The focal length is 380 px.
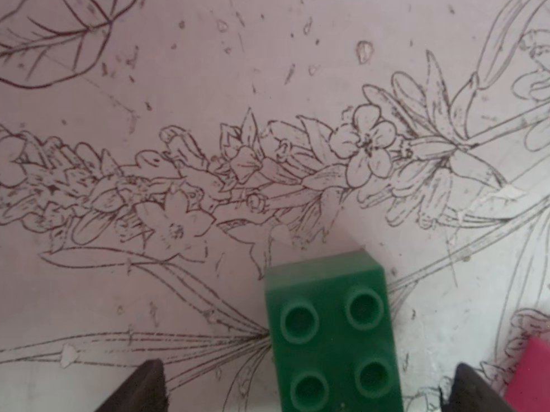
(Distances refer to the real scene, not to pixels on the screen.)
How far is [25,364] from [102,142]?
0.208 feet

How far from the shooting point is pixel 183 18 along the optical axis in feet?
0.356

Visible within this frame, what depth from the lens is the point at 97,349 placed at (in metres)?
0.118

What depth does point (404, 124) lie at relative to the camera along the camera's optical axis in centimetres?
11.2

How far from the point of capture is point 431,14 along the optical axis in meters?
0.108

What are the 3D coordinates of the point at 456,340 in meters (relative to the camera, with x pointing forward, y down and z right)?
(0.119, 0.040, 0.058)

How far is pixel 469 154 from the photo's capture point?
0.369 feet

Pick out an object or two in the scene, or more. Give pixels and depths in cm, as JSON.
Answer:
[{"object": "long green lego brick", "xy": [338, 383], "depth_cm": 9.9}]

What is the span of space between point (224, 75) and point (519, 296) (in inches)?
4.46

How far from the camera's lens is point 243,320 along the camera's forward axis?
11.7 cm

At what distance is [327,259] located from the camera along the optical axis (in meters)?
0.111

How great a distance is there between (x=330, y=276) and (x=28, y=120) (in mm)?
93

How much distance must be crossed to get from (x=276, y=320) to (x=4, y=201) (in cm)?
8.3

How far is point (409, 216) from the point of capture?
0.114 m

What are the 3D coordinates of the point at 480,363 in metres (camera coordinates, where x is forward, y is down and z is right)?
(0.119, 0.047, 0.066)
